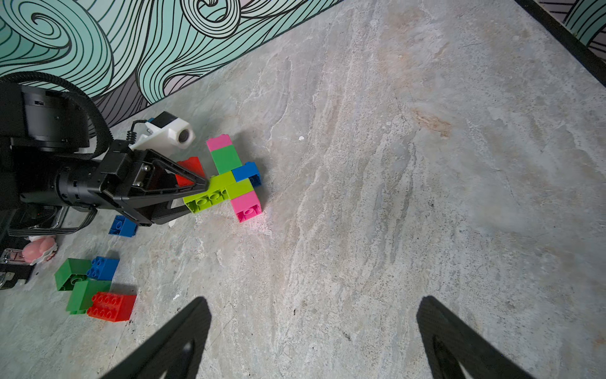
> If y counts upward from the bottom of the image, does min(y of the studs-up blue brick near (104, 266), y of the pink brick near (247, 206)) equal the y of the studs-up blue brick near (104, 266)?
Options: no | yes
yes
> If you cut out the pink brick near (247, 206) and the studs-up blue brick near (104, 266) and pasted them in a row reversing their left-to-right order, which would be leftmost, the pink brick near (247, 206) or the studs-up blue brick near (104, 266)?
Options: the studs-up blue brick | the pink brick
the pink brick
